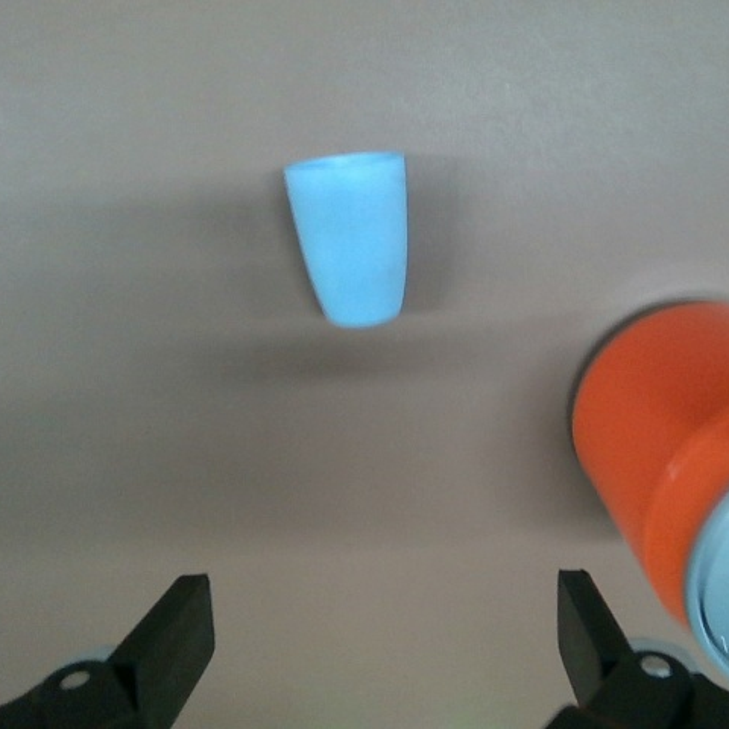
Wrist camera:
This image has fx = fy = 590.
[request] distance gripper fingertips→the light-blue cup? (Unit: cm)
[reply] About 24.9 cm
